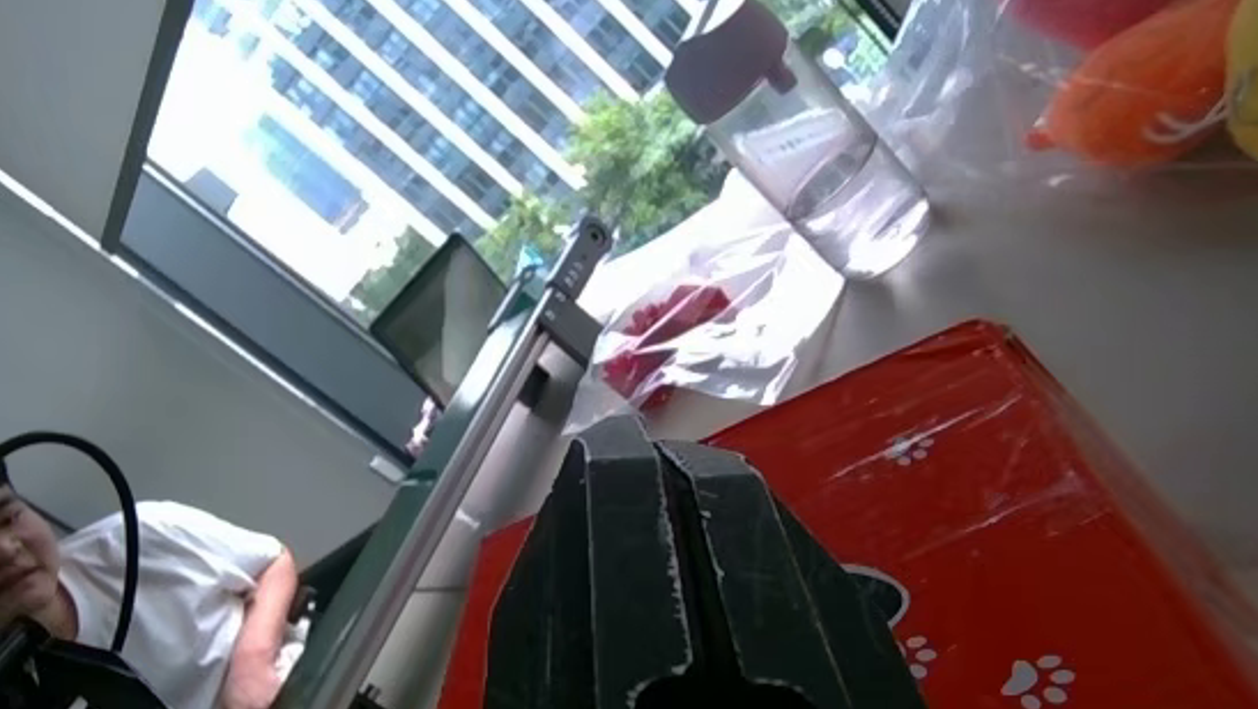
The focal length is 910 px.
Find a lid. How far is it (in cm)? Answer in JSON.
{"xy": [732, 44], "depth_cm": 43.3}
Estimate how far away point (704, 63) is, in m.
0.44
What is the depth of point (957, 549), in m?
0.19
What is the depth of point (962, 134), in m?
0.46
